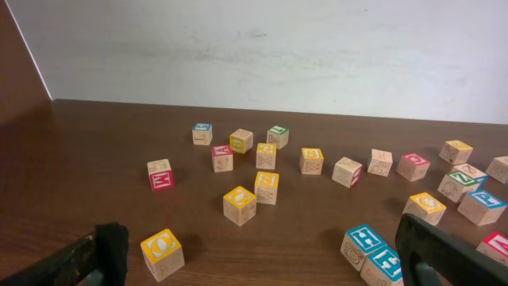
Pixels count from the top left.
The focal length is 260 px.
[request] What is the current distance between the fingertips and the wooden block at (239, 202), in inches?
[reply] roughly 8.6 inches
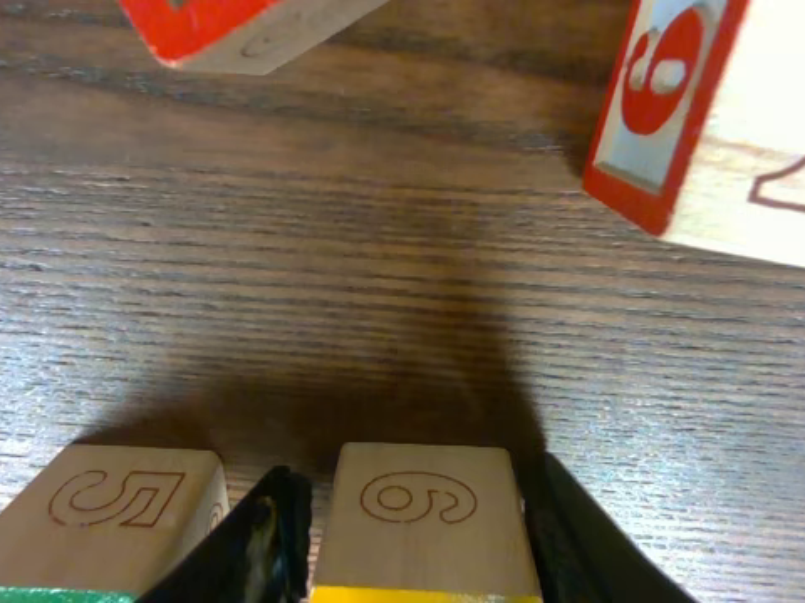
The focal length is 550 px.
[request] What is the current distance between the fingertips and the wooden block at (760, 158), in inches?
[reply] roughly 2.9 inches
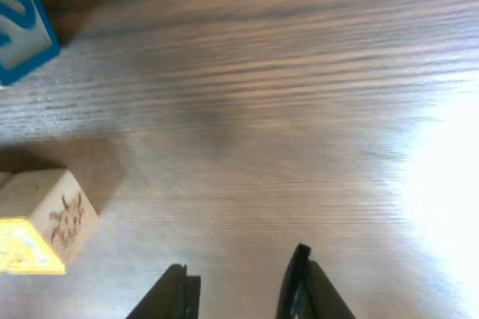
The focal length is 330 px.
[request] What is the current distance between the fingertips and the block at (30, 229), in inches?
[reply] roughly 3.0 inches
